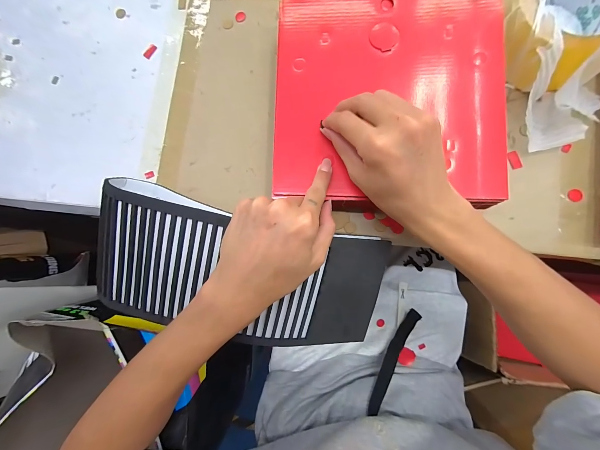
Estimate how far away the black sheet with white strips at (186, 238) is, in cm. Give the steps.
Edges: (97, 239), (374, 306)
True span ≈ 30.2 cm
Span in pixels = √((374 − 97)² + (306 − 239)²) = 285 px
Focal length ≈ 260 px
Depth = focal length × true span / span in pixels = 260 × 30.2 / 285 = 27.6 cm
